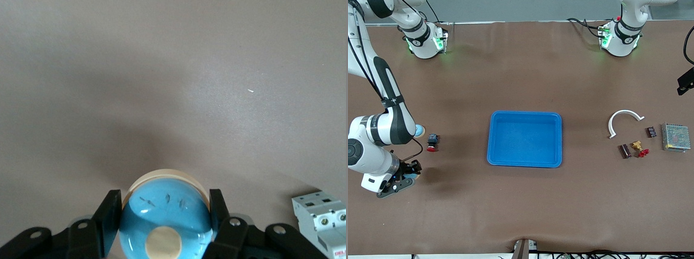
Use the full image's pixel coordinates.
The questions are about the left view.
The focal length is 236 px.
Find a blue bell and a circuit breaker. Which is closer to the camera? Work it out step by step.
Blue bell: pixel (164, 220), depth ≈ 13.0 cm
Circuit breaker: pixel (330, 226), depth ≈ 21.6 cm
Compare the depths: 13.0 < 21.6
Closer to the camera: blue bell
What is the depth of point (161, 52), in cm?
24.1
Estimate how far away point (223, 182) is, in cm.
25.5
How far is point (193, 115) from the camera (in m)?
0.248
